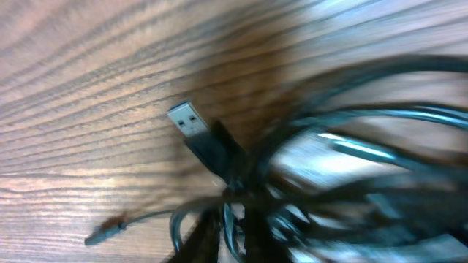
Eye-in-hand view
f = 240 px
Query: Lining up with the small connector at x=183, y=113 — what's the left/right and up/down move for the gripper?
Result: 2.4 centimetres to the left, then 2.9 centimetres up
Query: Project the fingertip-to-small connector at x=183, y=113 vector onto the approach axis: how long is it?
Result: About 3.8 centimetres
